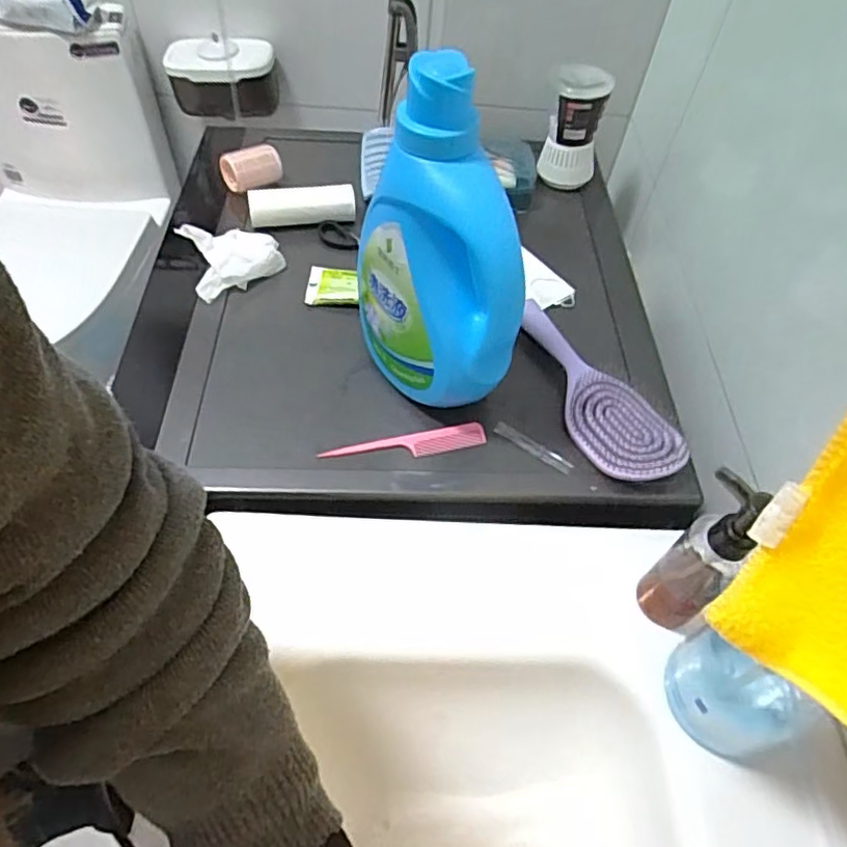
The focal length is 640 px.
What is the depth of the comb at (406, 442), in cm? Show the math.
Edges: (318, 458), (483, 428)
Real span ≈ 15.3 cm
Apparent span = √((483 - 318)² + (458 - 428)²) = 168 px
Distance = focal length × real span / apparent span = 640 × 15.3 / 168 = 58.3 cm
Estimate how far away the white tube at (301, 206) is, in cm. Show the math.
Edges: (248, 210), (355, 201)
Real span ≈ 13.0 cm
Apparent span = √((355 - 248)² + (210 - 201)²) = 107 px
Distance = focal length × real span / apparent span = 640 × 13.0 / 107 = 77.8 cm
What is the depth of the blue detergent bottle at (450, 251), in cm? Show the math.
Edges: (442, 49), (439, 408)
Real span ≈ 29.3 cm
Apparent span = √((442 - 439)² + (408 - 49)²) = 359 px
Distance = focal length × real span / apparent span = 640 × 29.3 / 359 = 52.2 cm
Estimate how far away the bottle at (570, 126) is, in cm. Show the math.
Edges: (587, 64), (563, 190)
Real span ≈ 16.3 cm
Apparent span = √((587 - 563)² + (190 - 64)²) = 128 px
Distance = focal length × real span / apparent span = 640 × 16.3 / 128 = 81.5 cm
